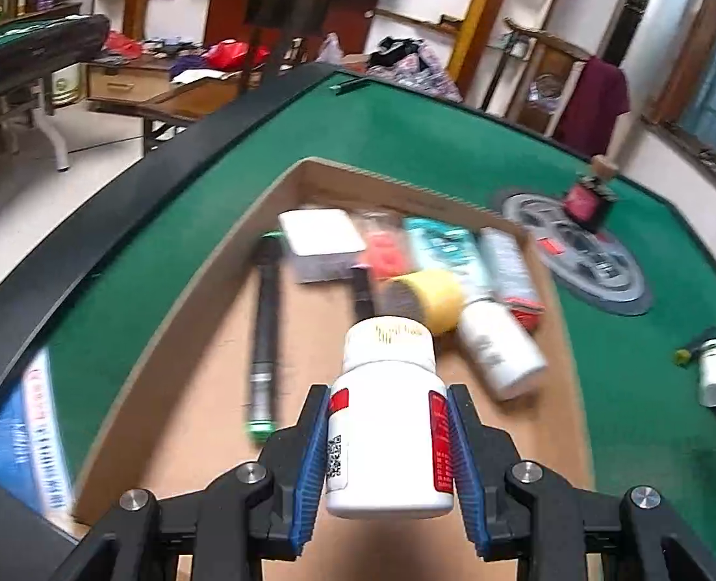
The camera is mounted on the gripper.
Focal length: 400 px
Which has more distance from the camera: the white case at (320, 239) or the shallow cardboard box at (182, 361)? The white case.
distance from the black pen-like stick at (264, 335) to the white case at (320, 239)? ~76 mm.
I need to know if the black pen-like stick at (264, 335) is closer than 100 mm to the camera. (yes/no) No.
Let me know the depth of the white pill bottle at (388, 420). ~96 mm.
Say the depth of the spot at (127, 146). ~1806 mm.
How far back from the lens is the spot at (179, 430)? ~169 mm.
